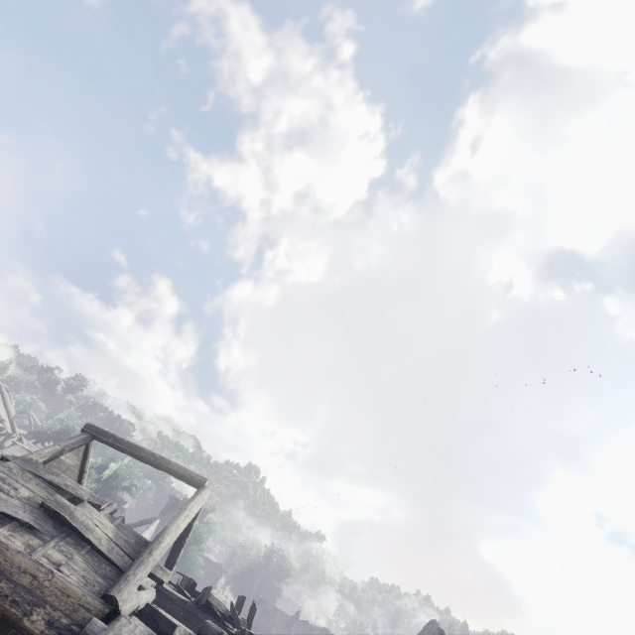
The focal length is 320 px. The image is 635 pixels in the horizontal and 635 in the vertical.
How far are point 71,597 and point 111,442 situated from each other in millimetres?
6243

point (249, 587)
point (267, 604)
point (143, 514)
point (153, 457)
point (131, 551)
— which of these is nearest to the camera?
point (131, 551)

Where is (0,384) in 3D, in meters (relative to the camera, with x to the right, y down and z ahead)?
(-32.98, 6.97, 33.03)

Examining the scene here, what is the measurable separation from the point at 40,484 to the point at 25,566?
2524mm

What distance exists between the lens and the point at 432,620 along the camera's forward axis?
1080cm

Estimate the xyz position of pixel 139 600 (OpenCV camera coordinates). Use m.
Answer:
(-4.44, 7.06, 7.92)

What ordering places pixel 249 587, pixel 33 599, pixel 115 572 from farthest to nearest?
pixel 249 587 > pixel 115 572 > pixel 33 599

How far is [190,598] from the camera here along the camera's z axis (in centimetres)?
1165

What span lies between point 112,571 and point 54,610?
122 cm

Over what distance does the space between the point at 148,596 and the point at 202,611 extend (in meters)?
3.42

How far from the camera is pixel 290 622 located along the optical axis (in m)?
37.2

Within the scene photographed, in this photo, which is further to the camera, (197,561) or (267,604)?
(267,604)

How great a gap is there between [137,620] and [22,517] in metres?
3.41

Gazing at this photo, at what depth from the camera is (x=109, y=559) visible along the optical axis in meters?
7.28

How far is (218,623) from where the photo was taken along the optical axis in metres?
11.0

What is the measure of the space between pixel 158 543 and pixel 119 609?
68.5 inches

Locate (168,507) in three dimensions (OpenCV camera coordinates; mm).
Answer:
(-22413, 28519, 47656)

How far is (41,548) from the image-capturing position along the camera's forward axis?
667 cm

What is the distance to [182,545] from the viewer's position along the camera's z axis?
473 inches

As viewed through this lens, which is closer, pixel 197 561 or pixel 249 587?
pixel 197 561

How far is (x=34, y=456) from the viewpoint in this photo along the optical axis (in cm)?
920

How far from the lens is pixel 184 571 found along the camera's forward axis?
33969 mm

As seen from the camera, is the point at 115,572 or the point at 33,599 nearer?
the point at 33,599
